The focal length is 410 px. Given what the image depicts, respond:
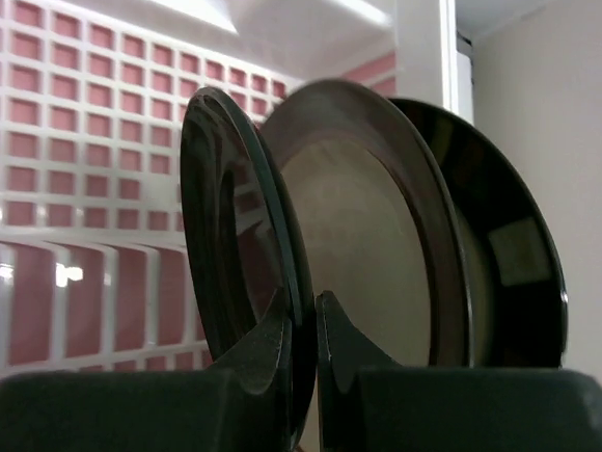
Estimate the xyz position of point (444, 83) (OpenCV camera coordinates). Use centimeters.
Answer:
(9.7, -9.6, 27.3)

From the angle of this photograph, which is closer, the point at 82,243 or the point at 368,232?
the point at 368,232

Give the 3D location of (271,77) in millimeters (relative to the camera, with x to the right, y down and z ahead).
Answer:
(-25, -126, 352)

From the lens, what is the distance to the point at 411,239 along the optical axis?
0.160 metres

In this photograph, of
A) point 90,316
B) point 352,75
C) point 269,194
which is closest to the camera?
point 269,194

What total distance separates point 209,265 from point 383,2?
0.231 metres

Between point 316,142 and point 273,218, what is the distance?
4.16 inches

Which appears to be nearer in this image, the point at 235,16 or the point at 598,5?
the point at 235,16

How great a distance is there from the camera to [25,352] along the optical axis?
200 mm

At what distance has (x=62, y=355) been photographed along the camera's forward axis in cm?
20.9

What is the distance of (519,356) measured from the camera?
168 mm

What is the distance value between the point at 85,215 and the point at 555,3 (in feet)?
2.089

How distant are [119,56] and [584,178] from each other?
0.545 m

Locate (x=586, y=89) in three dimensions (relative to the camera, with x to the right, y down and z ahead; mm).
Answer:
(370, -176, 516)

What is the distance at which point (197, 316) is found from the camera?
0.253m

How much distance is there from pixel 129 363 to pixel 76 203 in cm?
10.5

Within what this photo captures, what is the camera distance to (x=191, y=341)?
25.0 centimetres

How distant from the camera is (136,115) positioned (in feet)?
0.928

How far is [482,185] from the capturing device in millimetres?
180

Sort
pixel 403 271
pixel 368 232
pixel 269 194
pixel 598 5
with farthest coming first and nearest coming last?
1. pixel 598 5
2. pixel 368 232
3. pixel 403 271
4. pixel 269 194

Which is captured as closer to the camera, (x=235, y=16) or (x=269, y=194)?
(x=269, y=194)

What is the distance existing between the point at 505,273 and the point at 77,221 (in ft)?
0.798

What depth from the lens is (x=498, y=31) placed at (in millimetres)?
608
